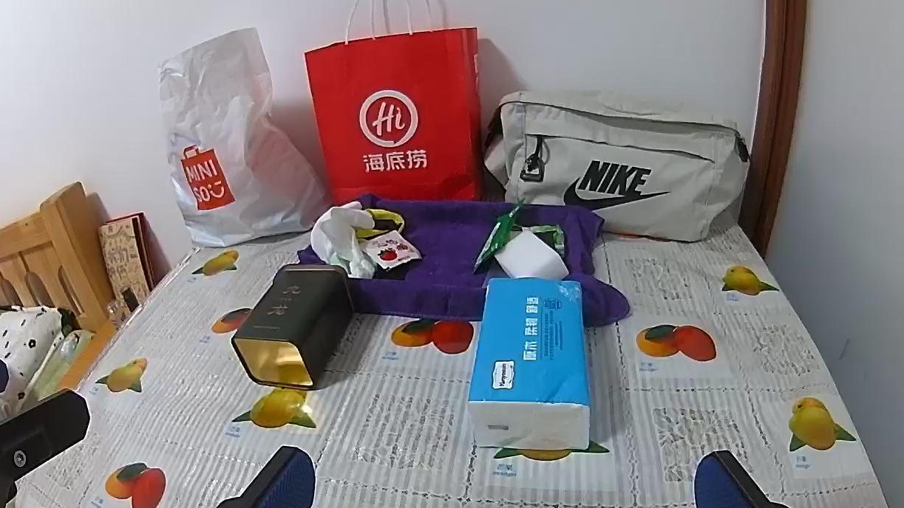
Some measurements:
Could you tell me the width of the blue tissue pack at column 531, row 391? Roughly is fine. Answer in a sentence. The estimated width of the blue tissue pack at column 531, row 391 is 85 millimeters.
What distance is the blue tissue pack at column 531, row 391 from the camera at? Roughly is fine. Answer in a sentence. Looking through the camera, the blue tissue pack at column 531, row 391 is about 320 millimeters away.
How far into the scene is the purple towel at column 449, row 231, counting from the camera? Roughly is fine. Answer in a sentence. The camera sees the purple towel at column 449, row 231 at a depth of 618 millimeters.
what is distance of the white glove at column 333, row 234 to the camera
Roughly is fine. Answer in a sentence. The white glove at column 333, row 234 lies at roughly 501 millimeters from the camera.
